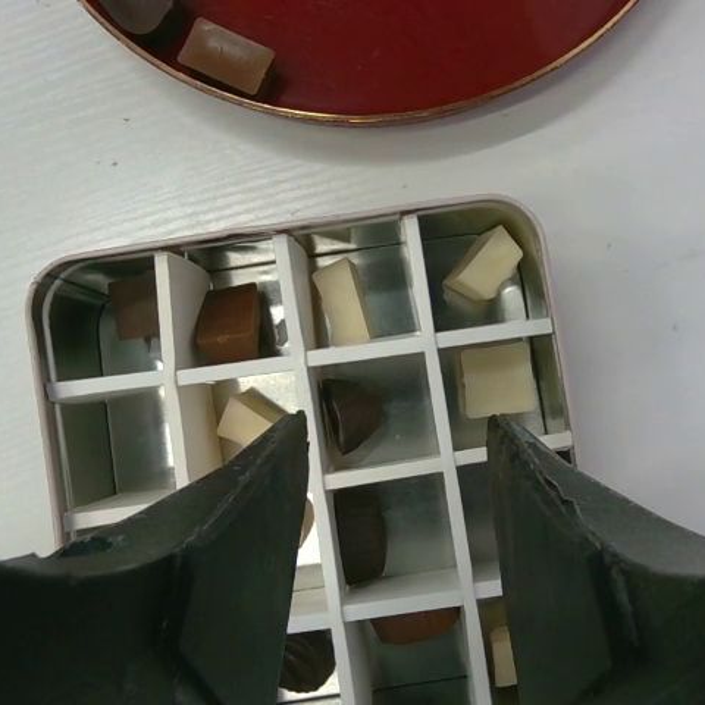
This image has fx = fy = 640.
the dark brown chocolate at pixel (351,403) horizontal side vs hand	left
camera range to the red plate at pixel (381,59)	11 inches
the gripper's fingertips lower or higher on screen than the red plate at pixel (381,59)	lower
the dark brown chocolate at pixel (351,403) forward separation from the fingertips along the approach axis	2 inches
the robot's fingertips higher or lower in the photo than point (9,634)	higher
